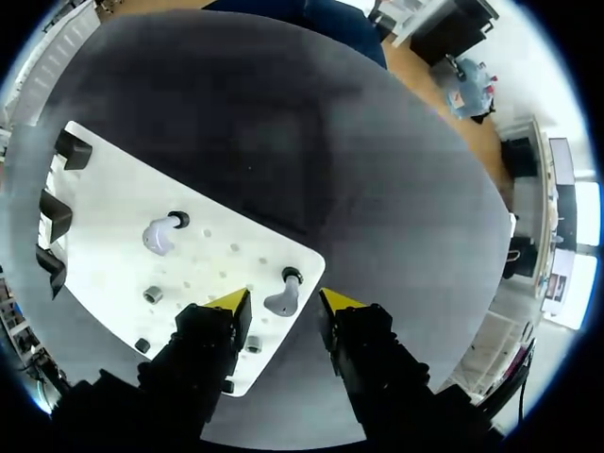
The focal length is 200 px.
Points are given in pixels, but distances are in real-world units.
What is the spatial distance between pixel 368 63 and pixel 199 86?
0.158m

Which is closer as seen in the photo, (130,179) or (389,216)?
(130,179)

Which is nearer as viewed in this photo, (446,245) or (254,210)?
(254,210)

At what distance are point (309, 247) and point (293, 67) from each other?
14.7 cm

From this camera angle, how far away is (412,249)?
0.502 ft

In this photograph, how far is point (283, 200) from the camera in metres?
0.134

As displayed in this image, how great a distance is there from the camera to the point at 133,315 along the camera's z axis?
4.38 inches

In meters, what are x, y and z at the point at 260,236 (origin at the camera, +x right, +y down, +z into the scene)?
(-0.020, 0.010, 0.125)

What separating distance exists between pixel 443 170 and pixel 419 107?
0.070m

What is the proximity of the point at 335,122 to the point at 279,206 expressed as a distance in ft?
0.255

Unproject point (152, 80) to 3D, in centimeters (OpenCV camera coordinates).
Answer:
(-12.3, -12.4, 11.1)

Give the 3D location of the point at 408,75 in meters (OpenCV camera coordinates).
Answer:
(0.856, -1.056, 0.986)

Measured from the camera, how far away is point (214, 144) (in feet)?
0.410

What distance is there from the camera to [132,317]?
4.37 inches

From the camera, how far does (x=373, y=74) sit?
0.465 feet

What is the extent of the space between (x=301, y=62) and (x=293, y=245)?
0.495 ft

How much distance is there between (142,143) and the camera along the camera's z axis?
11.5 cm

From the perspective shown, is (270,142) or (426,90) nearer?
(270,142)

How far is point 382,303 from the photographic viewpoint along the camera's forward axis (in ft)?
0.493

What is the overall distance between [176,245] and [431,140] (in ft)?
0.794

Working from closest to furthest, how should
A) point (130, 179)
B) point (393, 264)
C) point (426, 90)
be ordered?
point (130, 179)
point (393, 264)
point (426, 90)

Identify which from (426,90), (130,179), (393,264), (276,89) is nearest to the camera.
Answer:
(130,179)

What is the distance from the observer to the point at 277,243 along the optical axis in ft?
0.416
